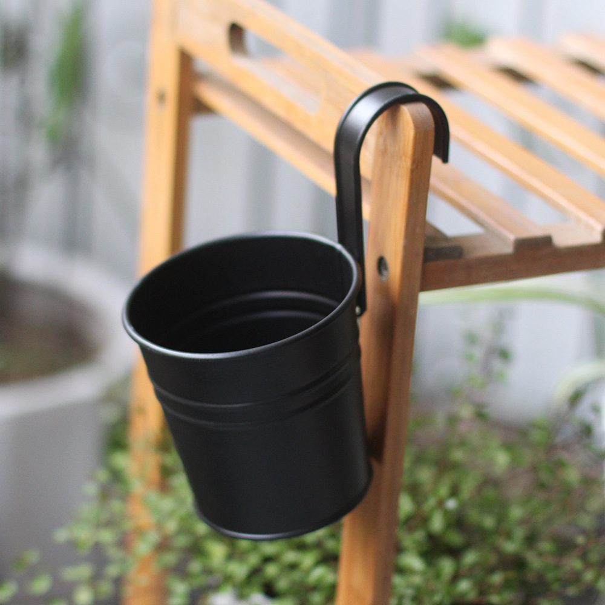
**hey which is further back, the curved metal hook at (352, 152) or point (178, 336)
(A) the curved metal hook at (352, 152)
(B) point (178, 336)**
(B)

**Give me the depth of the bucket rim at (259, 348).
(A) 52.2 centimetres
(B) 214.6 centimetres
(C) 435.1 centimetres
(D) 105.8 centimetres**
(A)

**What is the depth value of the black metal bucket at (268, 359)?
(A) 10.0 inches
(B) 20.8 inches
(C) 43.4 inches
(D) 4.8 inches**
(B)

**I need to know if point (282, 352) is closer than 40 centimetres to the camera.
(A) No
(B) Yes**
(A)

